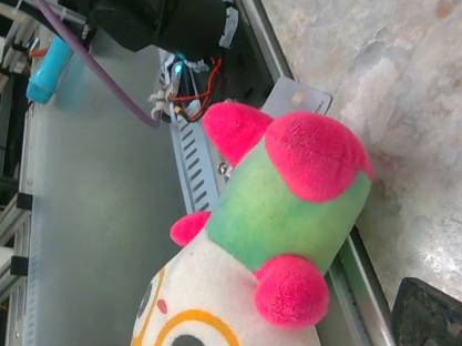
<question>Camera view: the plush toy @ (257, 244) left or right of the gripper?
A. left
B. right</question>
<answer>B</answer>
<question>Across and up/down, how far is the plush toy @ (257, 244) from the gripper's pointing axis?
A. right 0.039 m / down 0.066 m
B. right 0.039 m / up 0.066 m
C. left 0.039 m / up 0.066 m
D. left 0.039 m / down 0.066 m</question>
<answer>A</answer>
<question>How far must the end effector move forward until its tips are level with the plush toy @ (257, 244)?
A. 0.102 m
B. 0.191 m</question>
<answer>A</answer>
